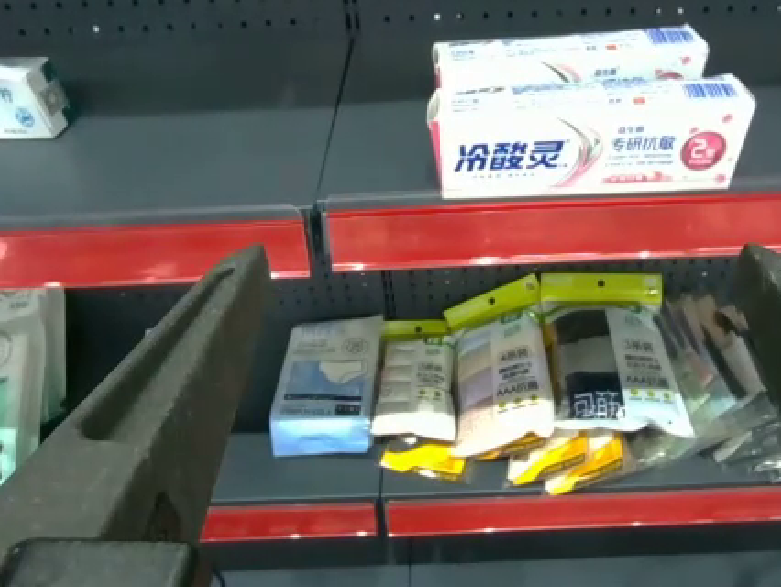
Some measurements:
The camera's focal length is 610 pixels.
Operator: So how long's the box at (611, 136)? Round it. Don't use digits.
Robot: Eighteen centimetres
